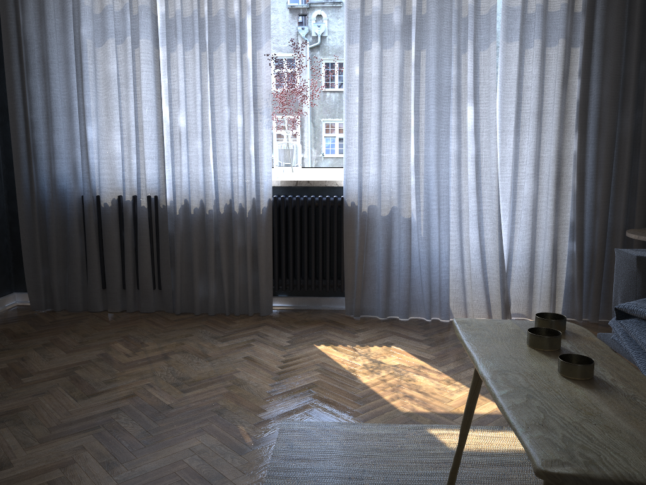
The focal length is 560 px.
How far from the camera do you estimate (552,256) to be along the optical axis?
335 centimetres

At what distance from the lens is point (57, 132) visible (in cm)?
344

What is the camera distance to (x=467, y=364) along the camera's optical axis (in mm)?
2654

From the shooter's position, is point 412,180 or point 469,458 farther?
point 412,180

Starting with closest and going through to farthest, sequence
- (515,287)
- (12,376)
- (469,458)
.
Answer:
(469,458), (12,376), (515,287)

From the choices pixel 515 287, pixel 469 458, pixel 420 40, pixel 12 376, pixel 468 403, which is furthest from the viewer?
pixel 515 287

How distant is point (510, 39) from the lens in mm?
3167

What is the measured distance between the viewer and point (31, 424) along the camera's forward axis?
2052mm

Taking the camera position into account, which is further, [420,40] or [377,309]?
[377,309]

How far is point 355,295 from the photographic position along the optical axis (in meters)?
3.42

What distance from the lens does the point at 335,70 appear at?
3634 mm

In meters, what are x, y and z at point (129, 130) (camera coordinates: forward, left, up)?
(3.42, 1.18, 0.74)

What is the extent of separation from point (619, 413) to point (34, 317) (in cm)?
340

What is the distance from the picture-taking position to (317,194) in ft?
11.7

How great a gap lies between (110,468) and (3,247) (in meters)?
2.50

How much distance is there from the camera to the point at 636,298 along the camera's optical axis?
2.21 metres

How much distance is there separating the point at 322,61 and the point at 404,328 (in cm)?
179

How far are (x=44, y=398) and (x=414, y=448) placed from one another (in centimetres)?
149

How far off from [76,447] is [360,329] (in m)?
1.71

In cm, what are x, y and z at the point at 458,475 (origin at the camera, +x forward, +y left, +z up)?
(171, -41, -68)

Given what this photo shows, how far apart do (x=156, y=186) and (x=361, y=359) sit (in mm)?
1689

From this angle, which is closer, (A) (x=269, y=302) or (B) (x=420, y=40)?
(B) (x=420, y=40)

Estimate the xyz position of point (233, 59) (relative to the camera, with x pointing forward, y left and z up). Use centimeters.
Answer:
(324, 52, 111)
